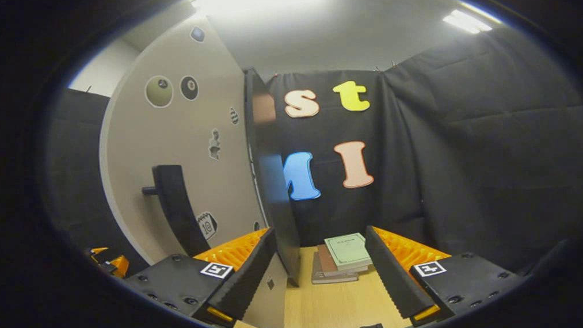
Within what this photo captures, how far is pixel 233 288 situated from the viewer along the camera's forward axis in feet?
0.23

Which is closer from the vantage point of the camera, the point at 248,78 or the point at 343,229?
the point at 248,78

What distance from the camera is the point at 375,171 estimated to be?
0.98m

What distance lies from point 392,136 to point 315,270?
34.30 inches

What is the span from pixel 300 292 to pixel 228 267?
0.56 m

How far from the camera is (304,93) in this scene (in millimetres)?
1030

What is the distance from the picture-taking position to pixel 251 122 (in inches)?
16.72

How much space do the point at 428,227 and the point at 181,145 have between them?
1099 millimetres

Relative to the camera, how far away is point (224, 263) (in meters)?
0.09

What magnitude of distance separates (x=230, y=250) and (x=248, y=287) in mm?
33

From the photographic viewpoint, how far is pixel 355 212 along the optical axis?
96.1 cm

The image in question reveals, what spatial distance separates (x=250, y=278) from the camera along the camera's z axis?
9.2cm

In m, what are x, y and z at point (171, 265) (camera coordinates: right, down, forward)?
(-0.071, 0.061, 0.075)

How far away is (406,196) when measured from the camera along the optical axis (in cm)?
89.9

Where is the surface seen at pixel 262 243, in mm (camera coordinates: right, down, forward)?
(-23, 64, 124)

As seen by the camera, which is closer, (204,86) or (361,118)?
(204,86)

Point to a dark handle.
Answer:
[175,208]

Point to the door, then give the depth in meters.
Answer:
(181, 144), 0.200 meters

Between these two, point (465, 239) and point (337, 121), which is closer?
point (465, 239)
